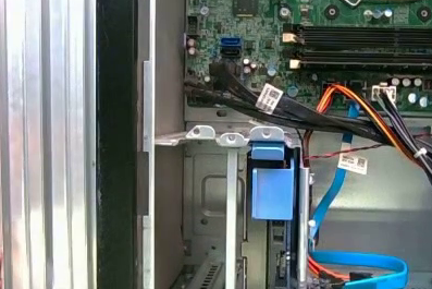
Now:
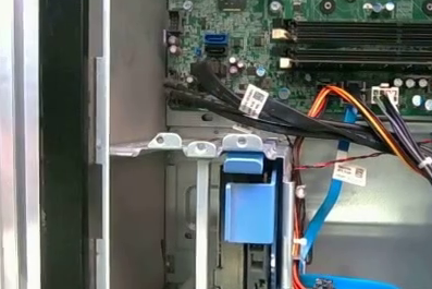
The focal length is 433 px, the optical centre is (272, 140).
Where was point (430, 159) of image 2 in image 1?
[424, 150]
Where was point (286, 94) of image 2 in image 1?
[295, 92]
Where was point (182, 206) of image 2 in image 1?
[198, 194]
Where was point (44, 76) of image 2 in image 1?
[100, 77]
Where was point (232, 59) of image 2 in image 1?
[246, 60]
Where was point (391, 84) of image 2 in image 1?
[389, 83]
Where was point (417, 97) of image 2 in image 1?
[412, 95]
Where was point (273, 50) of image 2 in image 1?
[283, 52]
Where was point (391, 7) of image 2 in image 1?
[389, 13]
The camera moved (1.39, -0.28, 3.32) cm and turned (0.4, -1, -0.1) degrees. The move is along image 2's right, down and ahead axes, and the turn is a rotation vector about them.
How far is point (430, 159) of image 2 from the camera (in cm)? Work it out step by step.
Match in image 1: (424, 150)
Lens distortion: small
With the camera's turn undone = (424, 150) rotated by (-0.4, 1, 0.1) degrees = (433, 153)
Disparity in y = 153 - 159 = -6 px, too small to triangulate
Depth by eye ≈ 26.7 cm
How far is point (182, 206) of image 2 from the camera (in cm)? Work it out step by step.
Match in image 1: (198, 194)
Lens distortion: small
With the camera's turn undone = (198, 194) rotated by (-0.4, 1, 0.1) degrees = (206, 197)
Disparity in x = 206 - 182 = 24 px
Pixels from centre = 206 - 272 = -66 px
Depth = (focal length × move right - pixels from centre × move ahead) / disparity = (433 × 1.39 - (-66) × 3.32) / 24 = (601.87 - (-219.12)) / 24 = 820.99 / 24 = 34.2 cm
